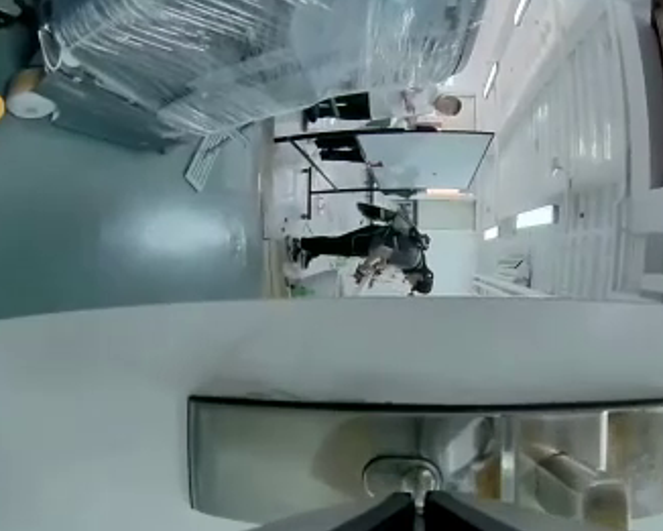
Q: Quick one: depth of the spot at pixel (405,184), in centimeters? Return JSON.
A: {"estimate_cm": 285.9}
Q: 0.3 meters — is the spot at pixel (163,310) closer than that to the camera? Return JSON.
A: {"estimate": true}
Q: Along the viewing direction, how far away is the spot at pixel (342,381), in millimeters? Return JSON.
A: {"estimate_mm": 143}
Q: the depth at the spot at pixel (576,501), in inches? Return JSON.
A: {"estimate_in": 3.0}
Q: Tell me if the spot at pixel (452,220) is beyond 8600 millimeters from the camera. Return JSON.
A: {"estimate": false}
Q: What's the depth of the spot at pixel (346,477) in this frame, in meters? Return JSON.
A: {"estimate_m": 0.123}
